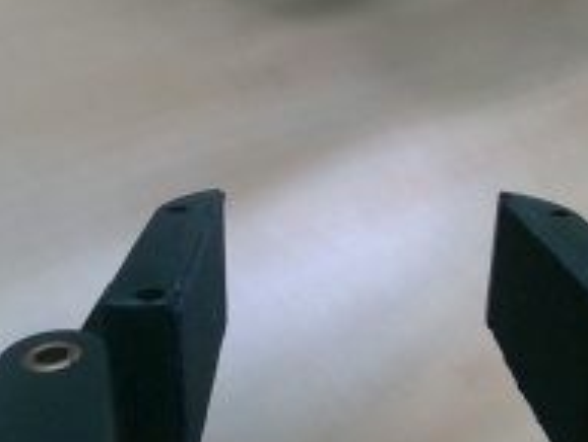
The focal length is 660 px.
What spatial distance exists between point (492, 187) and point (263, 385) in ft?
0.318

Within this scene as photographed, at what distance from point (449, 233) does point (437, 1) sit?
11.4 cm

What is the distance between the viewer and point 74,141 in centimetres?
18.0

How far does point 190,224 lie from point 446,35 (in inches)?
7.13

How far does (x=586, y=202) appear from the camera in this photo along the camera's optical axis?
20.6 cm

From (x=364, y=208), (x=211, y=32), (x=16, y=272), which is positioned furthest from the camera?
(x=211, y=32)

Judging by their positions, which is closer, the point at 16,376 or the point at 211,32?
the point at 16,376

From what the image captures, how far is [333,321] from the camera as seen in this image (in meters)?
0.163

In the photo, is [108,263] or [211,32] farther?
[211,32]

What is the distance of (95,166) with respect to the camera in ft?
0.579

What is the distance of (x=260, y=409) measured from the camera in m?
0.146

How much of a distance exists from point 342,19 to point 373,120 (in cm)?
5.0

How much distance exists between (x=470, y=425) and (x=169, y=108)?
0.390 feet

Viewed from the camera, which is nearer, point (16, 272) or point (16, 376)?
point (16, 376)

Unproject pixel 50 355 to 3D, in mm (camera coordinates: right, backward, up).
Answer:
(-25, -69, -14)

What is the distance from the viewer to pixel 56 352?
7.0cm

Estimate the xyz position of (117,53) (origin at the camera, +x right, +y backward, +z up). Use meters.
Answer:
(-0.055, -0.203, 0.052)

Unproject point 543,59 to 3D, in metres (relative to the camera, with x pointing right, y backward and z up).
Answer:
(0.094, -0.248, 0.061)

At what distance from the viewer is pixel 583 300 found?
0.076 meters

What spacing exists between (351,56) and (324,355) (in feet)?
0.368

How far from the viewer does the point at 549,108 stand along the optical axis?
23.1cm

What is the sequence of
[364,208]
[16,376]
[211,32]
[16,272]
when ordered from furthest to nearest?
1. [211,32]
2. [364,208]
3. [16,272]
4. [16,376]

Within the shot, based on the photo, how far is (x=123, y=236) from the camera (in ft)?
0.541
